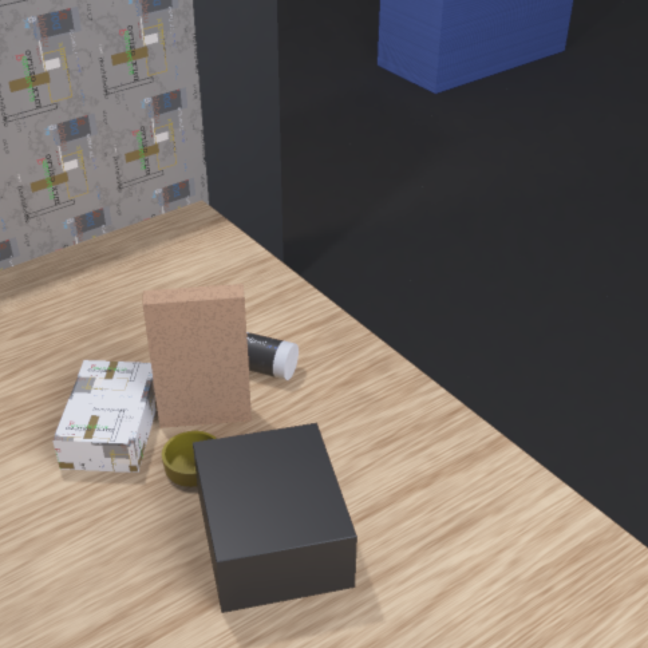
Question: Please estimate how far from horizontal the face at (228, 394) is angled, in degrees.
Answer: 90 degrees

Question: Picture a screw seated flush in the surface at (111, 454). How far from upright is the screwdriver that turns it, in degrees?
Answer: 90 degrees

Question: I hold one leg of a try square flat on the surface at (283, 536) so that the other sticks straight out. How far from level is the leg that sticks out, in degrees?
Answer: 90 degrees

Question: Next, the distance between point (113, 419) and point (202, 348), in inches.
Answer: 5 in

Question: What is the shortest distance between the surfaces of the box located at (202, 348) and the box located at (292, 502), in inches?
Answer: 4 in

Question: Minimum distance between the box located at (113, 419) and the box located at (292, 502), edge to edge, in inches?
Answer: 3 in

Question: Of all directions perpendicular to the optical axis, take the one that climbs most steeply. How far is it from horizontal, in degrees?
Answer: 53 degrees

